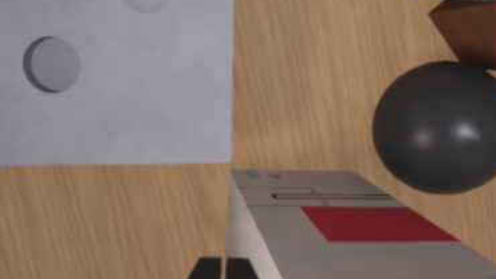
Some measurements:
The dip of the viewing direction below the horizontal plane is 77 degrees.
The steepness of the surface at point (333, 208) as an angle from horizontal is 90 degrees.
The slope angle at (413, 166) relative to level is 57 degrees.
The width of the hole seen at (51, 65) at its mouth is 2 cm.
